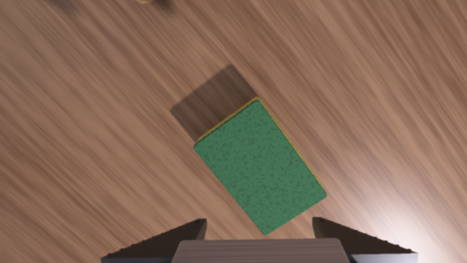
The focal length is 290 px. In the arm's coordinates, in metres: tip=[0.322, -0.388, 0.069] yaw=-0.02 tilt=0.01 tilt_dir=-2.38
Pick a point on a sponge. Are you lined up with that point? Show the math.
Sponge: pixel (260, 166)
Where the gripper would land: (259, 165)
Gap right in the image ≈ 0.001 m
Gap up in the image ≈ -0.001 m
Image right, in the arm's axes = (cos(yaw), sin(yaw)) = (cos(-0.02), sin(-0.02)) = (1.000, -0.020)
Image up, in the arm's axes = (-sin(yaw), cos(yaw)) = (0.020, 1.000)
Move = gap right × image right + gap up × image up = 0.001 × (1.000, -0.020) + (-0.001) × (0.020, 1.000) = (0.001, -0.001) m
New position = tip + move = (0.322, -0.388) + (0.001, -0.001) = (0.323, -0.389) m
Length of the move = √(0.001² + (-0.001)²) = 0.001 m
Lined up (within 0.02 m)? 0.001 < 0.02, so yes
